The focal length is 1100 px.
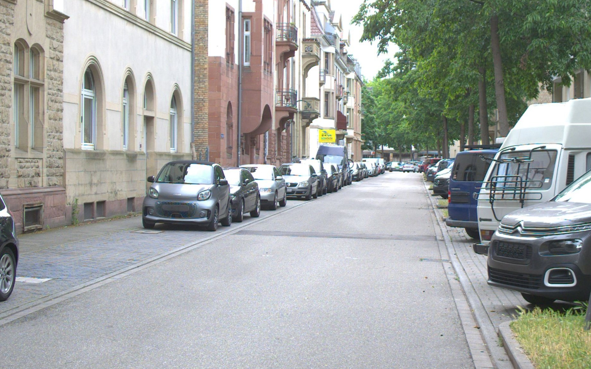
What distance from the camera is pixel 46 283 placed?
1433cm

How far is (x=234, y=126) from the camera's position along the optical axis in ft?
144

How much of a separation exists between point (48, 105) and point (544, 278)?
45.7 ft

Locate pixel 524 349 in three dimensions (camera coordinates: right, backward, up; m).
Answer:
(1.84, -8.82, -1.32)

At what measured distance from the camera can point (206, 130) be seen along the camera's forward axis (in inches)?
1703

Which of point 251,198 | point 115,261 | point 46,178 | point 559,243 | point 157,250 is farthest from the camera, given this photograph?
point 251,198

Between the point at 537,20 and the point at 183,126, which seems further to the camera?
the point at 183,126

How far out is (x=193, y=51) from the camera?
3611 centimetres

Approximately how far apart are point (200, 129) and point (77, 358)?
28.6 metres

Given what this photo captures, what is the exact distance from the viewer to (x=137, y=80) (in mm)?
29632

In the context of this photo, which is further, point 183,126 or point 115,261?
point 183,126

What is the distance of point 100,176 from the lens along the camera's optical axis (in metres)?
25.7

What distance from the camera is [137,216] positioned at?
28.8m

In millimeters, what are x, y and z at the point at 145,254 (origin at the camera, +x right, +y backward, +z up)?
(-2516, -18501, -1176)

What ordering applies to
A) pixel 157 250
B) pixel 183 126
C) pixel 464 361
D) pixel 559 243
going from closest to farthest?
1. pixel 464 361
2. pixel 559 243
3. pixel 157 250
4. pixel 183 126

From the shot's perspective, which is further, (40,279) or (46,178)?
(46,178)

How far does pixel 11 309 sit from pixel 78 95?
12799mm

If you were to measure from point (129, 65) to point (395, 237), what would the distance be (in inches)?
338

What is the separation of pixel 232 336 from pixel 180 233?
1350cm

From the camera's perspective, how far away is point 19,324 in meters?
10.9

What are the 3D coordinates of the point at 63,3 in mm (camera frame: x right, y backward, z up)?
(-4844, -22886, 3745)

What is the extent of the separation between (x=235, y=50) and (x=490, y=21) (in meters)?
14.3

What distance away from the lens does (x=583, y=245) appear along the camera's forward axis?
1102 centimetres
